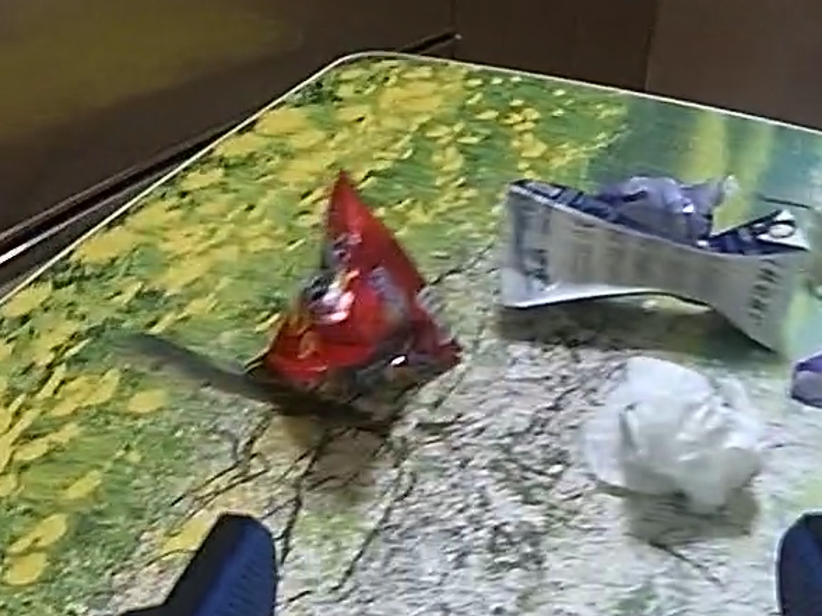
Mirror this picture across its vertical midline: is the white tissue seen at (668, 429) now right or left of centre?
left
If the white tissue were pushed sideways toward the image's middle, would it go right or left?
left
